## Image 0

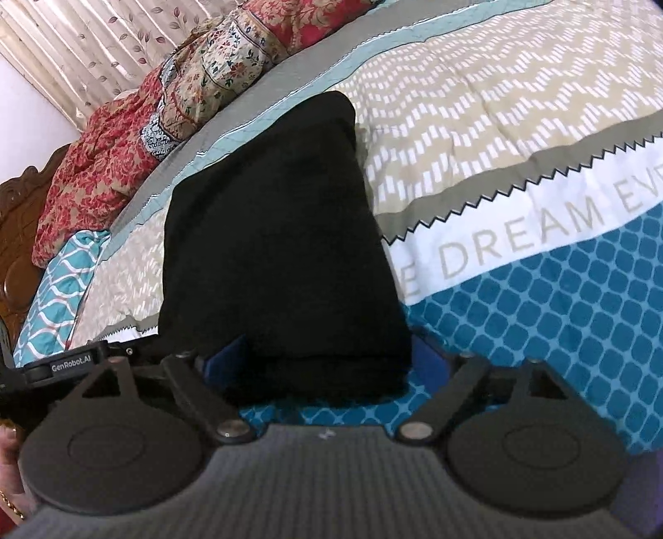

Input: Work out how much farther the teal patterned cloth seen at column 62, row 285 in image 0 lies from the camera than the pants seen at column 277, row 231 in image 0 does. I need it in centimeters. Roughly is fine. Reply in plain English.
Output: 49 cm farther.
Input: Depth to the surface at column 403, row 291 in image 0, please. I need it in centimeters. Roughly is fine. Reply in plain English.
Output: About 15 cm from the camera.
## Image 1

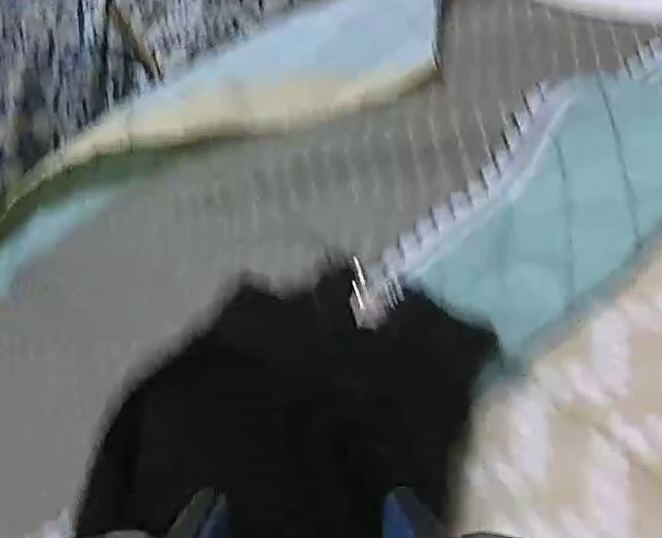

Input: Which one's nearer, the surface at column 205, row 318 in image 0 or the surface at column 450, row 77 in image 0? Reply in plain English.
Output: I'd say the surface at column 205, row 318 in image 0.
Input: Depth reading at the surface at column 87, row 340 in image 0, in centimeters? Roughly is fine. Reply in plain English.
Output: That's 45 cm.
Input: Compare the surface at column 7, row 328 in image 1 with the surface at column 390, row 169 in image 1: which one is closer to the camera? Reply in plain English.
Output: Going with the surface at column 390, row 169 in image 1.
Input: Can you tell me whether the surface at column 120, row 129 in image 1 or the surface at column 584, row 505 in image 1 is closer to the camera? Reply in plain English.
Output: It looks like the surface at column 584, row 505 in image 1 is nearer.
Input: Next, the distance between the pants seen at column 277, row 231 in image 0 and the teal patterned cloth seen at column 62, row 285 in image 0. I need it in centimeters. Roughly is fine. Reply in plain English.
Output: That's roughly 86 cm.
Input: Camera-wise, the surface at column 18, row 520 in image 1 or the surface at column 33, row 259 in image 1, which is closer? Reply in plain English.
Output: The surface at column 18, row 520 in image 1 is in front.
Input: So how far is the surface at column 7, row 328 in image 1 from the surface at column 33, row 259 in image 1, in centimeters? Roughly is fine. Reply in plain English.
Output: Straight line: 7 cm.
